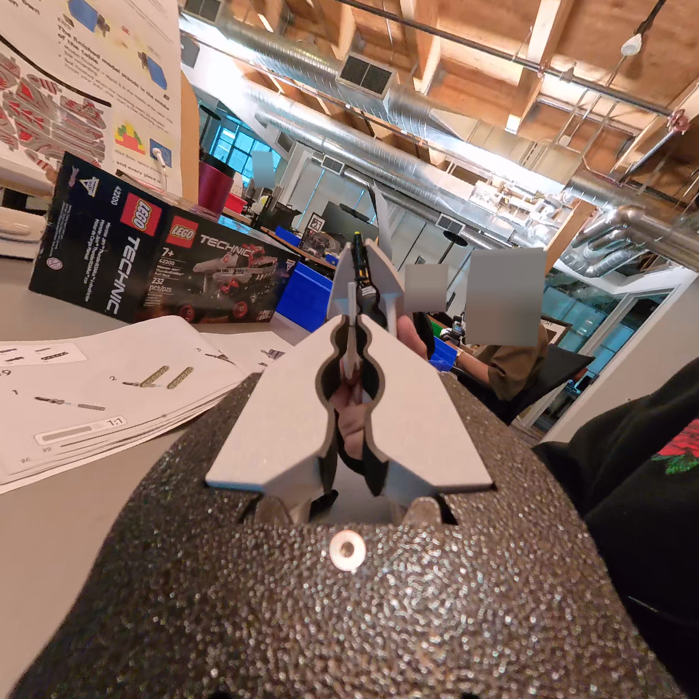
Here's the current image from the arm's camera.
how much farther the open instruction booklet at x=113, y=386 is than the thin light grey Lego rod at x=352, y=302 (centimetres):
8.5
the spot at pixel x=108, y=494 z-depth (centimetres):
17.0
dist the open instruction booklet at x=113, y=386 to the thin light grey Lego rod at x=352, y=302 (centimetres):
21.6
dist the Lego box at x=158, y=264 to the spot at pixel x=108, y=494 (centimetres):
23.9
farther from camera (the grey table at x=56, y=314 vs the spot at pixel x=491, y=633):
grey table at x=56, y=314
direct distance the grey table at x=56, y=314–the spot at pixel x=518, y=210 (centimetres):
588.6
